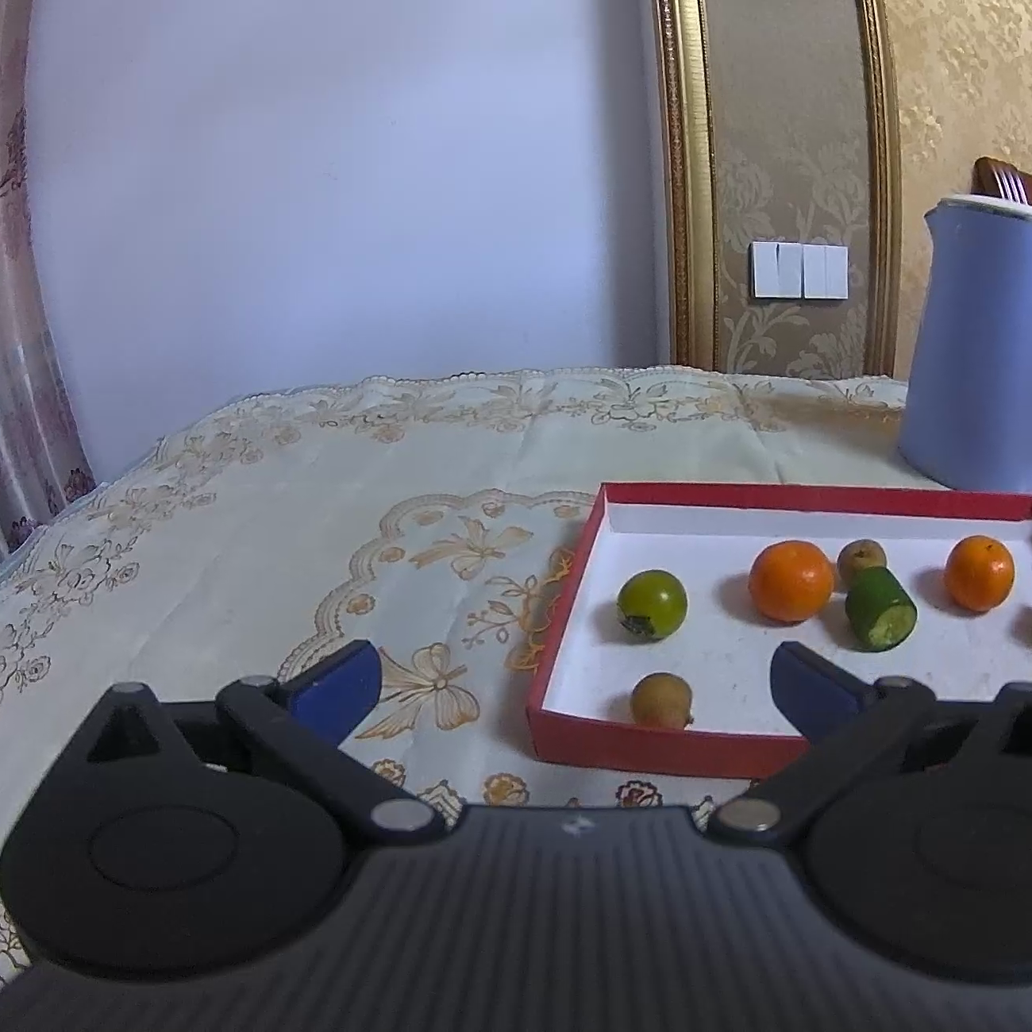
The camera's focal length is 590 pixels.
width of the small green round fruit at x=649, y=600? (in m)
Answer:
About 0.034 meters
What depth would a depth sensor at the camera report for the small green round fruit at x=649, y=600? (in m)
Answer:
About 0.279 meters
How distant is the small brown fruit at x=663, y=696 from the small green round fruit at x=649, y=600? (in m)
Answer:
About 0.058 meters
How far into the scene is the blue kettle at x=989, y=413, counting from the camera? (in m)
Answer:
About 0.370 meters
